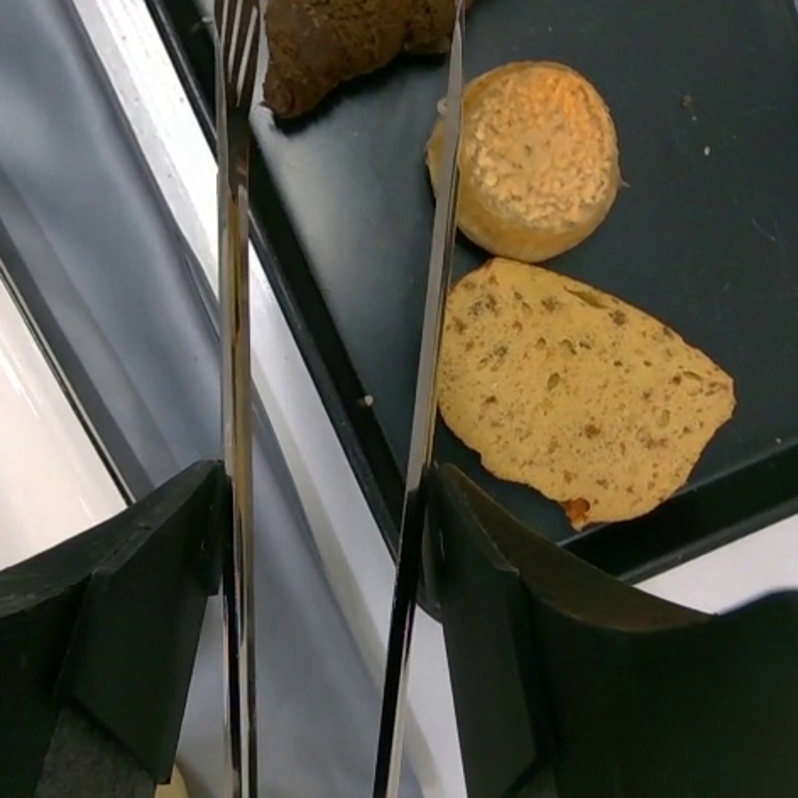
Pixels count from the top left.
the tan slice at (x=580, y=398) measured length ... 10.8 cm
